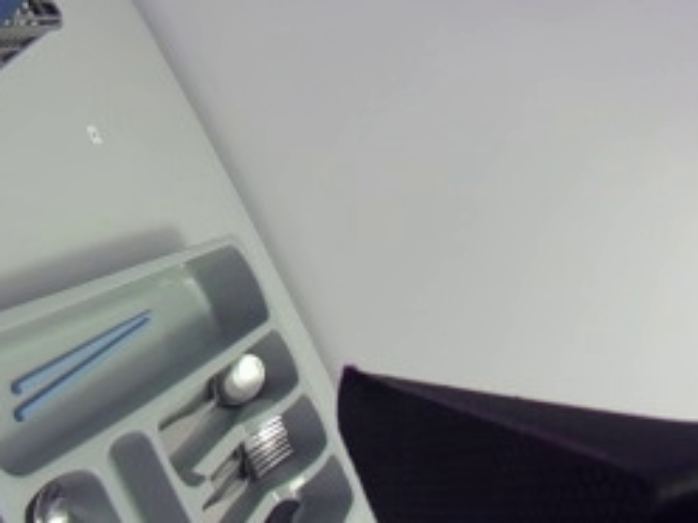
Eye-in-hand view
<question>Say the depth of the surface at (527, 496). Tell me briefly.</question>
<answer>Its depth is about 2.5 inches.</answer>
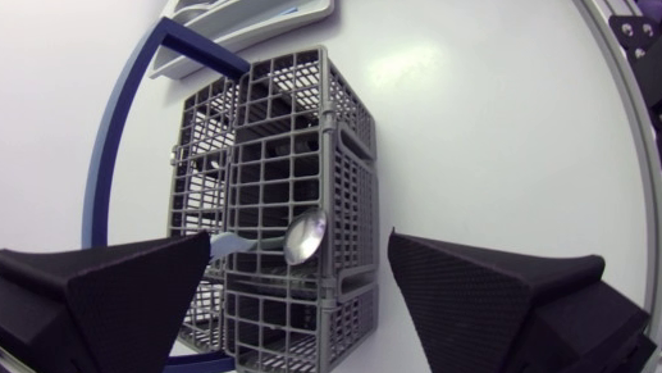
<question>Say the depth of the spoon near (305, 235). Tell me briefly.</question>
<answer>Its depth is about 5.7 inches.</answer>
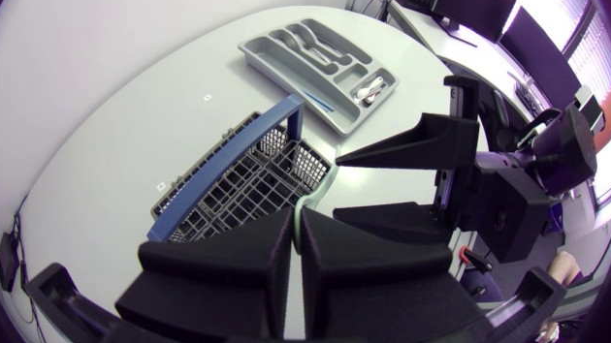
<question>Say the depth of the surface at (448, 160). Tell me briefly.</question>
<answer>Its depth is about 4.4 inches.</answer>
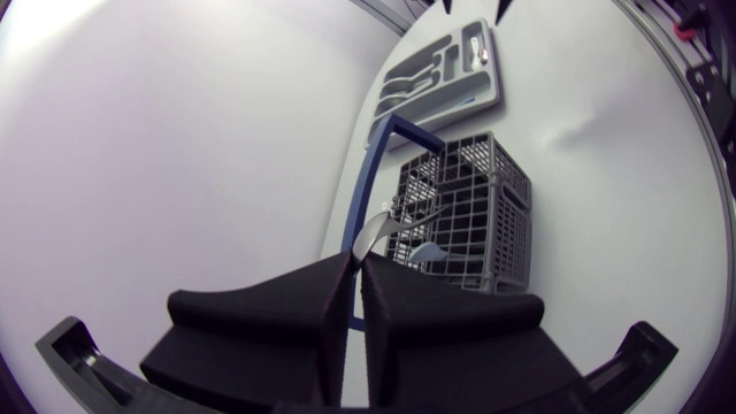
<question>Say the depth of the basket near (472, 219). Tell me briefly.</question>
<answer>Its depth is about 8.9 inches.</answer>
